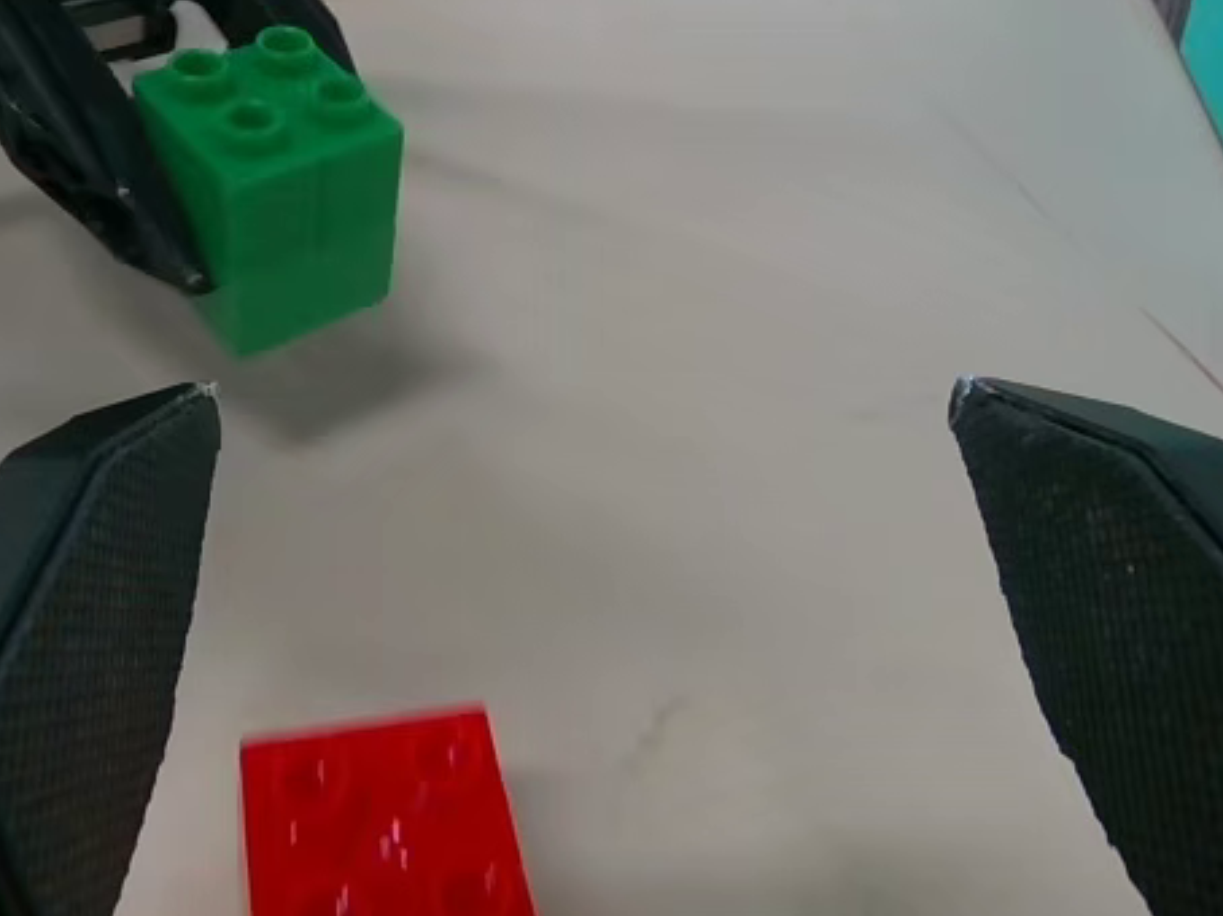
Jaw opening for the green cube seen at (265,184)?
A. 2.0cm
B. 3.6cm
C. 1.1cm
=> B
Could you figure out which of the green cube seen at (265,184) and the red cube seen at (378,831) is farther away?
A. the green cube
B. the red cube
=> A
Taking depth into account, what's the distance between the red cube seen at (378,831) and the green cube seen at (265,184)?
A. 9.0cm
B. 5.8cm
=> A
